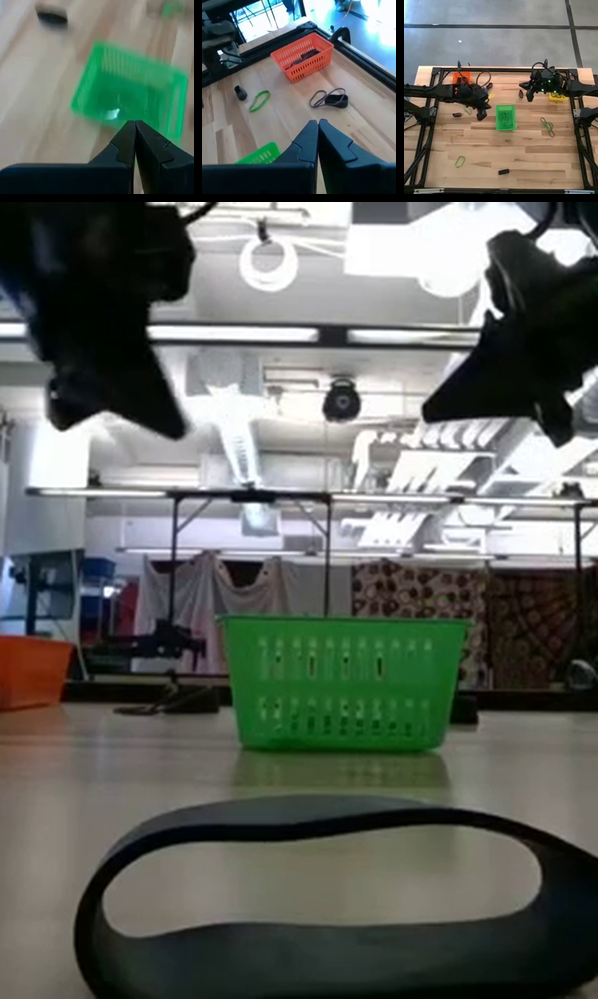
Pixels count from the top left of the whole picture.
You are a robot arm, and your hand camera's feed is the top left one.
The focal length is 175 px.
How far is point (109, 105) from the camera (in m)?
0.281
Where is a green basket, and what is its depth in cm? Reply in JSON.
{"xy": [130, 99], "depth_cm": 29.3}
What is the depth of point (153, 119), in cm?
28.8
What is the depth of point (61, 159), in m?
0.244
